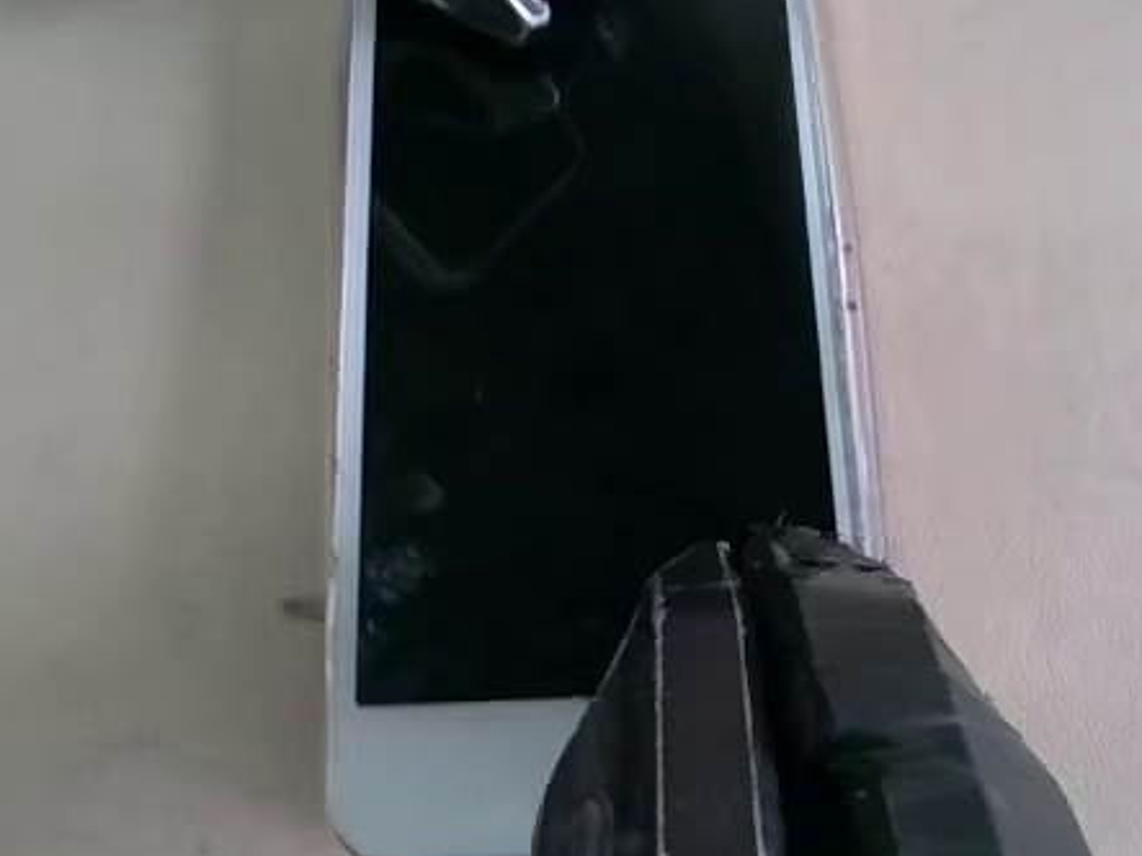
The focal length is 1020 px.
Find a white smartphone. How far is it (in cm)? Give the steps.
Pixel: (607, 351)
Edge pixels: (338, 371), (864, 371)
Size in pixels = 864 - 338 = 526 px
Real size: about 5.9 cm
Depth = focal length * real size / size in pixels = 1020 * 5.9 / 526 = 11.4 cm
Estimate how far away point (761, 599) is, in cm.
7.8
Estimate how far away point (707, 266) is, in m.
0.118
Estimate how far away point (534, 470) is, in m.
0.110
